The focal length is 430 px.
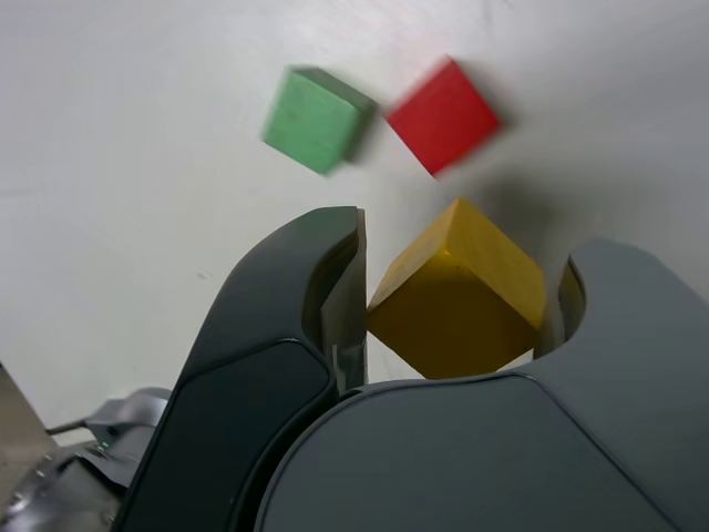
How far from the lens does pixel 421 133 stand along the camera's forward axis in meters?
0.204

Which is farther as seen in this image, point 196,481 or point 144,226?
point 144,226

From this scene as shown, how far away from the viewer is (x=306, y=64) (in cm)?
24.0

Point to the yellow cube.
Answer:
[460,300]

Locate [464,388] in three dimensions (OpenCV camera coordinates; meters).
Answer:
(0.016, 0.018, 0.062)

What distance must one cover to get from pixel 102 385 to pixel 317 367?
0.428 m

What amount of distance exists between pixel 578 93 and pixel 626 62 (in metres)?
0.023

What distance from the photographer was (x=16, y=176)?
327 millimetres

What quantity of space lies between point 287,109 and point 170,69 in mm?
101

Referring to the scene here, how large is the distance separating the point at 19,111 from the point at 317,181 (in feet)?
0.727

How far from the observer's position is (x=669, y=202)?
0.224m

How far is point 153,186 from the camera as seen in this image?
30.1 centimetres

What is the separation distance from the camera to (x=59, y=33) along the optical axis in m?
0.268

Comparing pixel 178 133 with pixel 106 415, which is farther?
pixel 106 415

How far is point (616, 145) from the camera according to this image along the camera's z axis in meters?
0.219

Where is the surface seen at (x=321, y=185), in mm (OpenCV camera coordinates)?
(-18, -50, 270)

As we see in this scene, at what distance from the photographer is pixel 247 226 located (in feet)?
0.974

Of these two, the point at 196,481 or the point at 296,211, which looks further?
the point at 296,211
